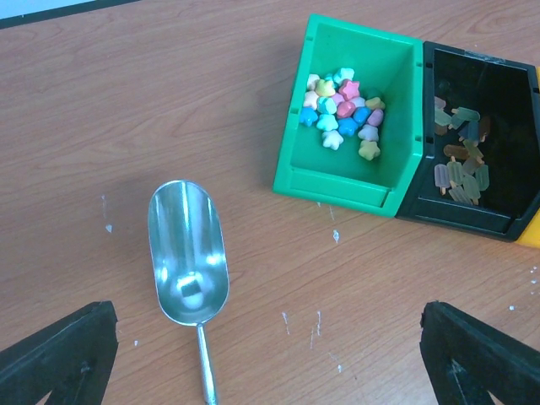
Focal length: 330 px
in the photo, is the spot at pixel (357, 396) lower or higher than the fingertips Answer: lower
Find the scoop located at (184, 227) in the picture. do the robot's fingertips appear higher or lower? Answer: lower
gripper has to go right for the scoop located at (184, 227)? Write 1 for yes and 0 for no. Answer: 0
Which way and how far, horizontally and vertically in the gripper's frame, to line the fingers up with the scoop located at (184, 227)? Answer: 6.8 cm to the left and 5.8 cm down
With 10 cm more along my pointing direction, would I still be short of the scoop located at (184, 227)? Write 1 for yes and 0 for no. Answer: 1
